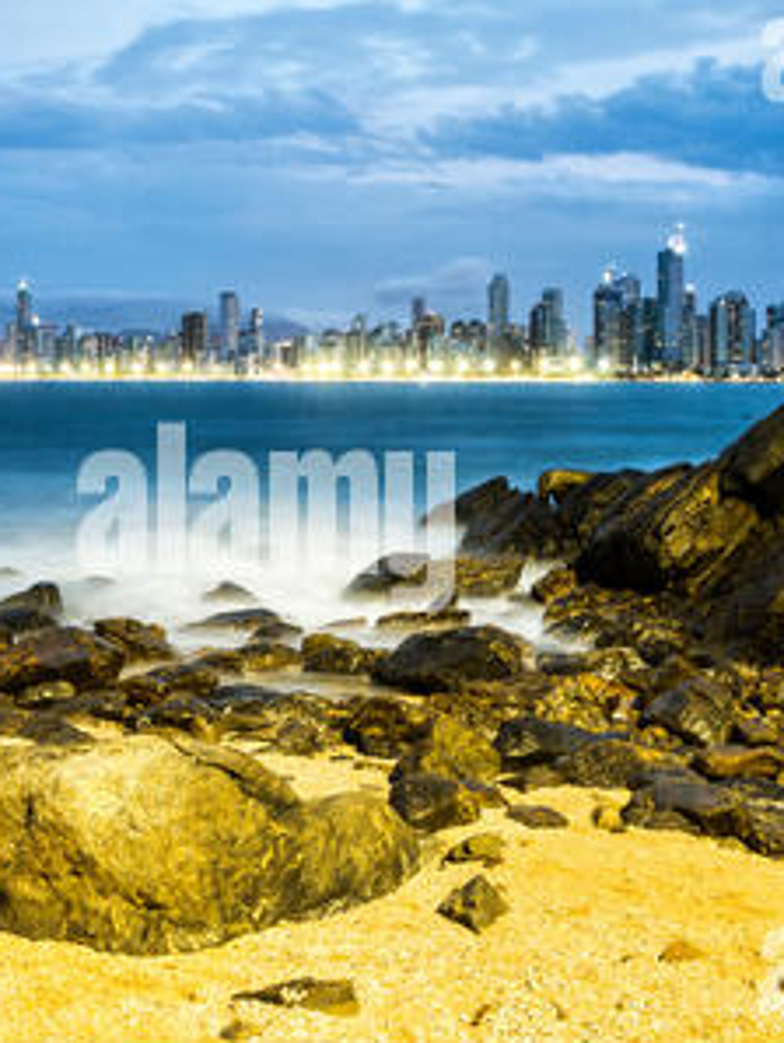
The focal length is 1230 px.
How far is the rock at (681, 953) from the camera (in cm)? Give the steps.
Opposite edges: (657, 956), (704, 951)
Physical size ≈ 25.1 cm
Size in pixels = √((704 − 657)² + (956 − 951)²) = 47 px
Depth = focal length × physical size / size in pixels = 1230 × 25.1 / 47 = 656.9 cm
